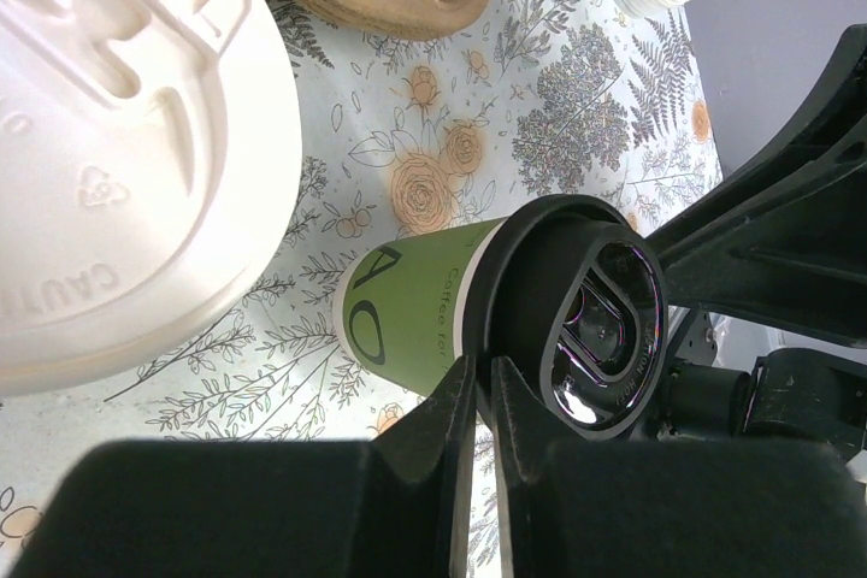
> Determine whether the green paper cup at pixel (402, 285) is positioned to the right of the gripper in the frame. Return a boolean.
False
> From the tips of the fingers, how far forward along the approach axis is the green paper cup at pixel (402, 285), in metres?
Around 0.040 metres.
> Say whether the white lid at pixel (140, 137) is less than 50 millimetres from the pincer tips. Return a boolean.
False
